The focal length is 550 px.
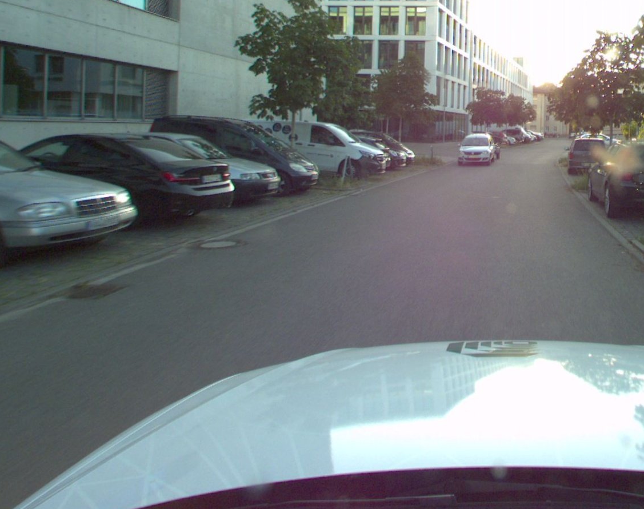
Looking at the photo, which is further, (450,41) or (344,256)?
(450,41)

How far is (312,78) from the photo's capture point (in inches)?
713

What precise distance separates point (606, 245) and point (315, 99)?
11820 mm

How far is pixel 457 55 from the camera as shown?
191 ft

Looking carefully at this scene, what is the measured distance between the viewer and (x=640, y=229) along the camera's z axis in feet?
25.6

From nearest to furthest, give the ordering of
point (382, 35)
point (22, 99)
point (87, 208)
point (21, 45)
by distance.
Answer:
point (87, 208)
point (21, 45)
point (22, 99)
point (382, 35)

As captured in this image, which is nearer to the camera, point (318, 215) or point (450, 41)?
point (318, 215)

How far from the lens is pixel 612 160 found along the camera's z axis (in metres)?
9.32

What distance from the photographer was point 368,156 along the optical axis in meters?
18.4

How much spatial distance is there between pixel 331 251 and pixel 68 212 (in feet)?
9.87

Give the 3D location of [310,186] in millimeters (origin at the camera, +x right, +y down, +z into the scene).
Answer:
(-225, -1662, 14467)

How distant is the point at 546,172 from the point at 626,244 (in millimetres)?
16530

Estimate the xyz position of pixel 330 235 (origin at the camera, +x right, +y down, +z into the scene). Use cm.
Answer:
(20, -29, 912)

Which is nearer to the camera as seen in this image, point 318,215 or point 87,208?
point 87,208

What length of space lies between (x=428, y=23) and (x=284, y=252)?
49658 millimetres

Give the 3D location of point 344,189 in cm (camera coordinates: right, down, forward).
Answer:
(69, -175, 1598)

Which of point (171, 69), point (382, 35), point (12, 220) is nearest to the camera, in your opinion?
point (12, 220)

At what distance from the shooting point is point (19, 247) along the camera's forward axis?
7.23 metres

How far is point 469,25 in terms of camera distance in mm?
61980

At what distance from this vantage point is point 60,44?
16310mm

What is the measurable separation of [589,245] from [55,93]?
61.7 m

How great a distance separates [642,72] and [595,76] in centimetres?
132

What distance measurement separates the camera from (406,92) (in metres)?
27.4
